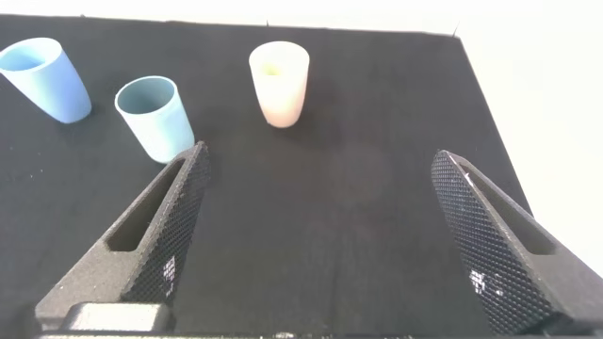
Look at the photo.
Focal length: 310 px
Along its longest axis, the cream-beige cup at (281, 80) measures twelve centimetres.
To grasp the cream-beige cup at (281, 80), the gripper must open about seven centimetres.
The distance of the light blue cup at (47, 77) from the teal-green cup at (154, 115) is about nineteen centimetres.
